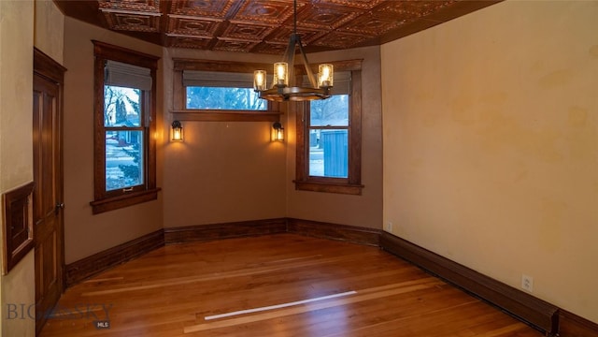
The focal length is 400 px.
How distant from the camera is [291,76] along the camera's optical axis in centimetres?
279

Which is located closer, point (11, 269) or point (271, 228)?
point (11, 269)

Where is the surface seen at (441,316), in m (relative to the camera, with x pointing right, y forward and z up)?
(1.16, 3.22, -1.20)

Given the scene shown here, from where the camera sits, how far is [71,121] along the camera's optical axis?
3807 mm

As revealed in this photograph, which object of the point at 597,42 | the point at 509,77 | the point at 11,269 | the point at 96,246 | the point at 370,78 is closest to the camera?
the point at 11,269

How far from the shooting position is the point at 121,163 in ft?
15.1

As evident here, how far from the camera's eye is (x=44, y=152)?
124 inches

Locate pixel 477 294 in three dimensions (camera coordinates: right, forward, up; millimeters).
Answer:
(1611, 3566, -1131)

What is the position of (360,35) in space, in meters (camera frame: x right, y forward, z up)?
(0.70, 4.52, 1.52)

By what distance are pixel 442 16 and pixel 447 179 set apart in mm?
1586

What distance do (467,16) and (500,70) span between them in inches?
26.8

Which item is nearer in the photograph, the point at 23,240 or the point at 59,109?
the point at 23,240

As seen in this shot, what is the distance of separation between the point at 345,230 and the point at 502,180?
7.98 ft

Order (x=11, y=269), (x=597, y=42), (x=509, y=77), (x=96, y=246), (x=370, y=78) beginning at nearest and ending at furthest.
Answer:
(x=11, y=269), (x=597, y=42), (x=509, y=77), (x=96, y=246), (x=370, y=78)

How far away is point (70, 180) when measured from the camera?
12.5ft

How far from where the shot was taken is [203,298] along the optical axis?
11.8 ft

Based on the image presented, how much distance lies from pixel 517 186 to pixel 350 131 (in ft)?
7.89

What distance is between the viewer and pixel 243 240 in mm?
5535

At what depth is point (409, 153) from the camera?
4.60m

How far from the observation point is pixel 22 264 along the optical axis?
225 centimetres

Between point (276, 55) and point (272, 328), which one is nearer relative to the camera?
point (272, 328)

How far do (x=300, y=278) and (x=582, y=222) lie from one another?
2.48 m

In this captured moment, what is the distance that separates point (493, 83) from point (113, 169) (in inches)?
157
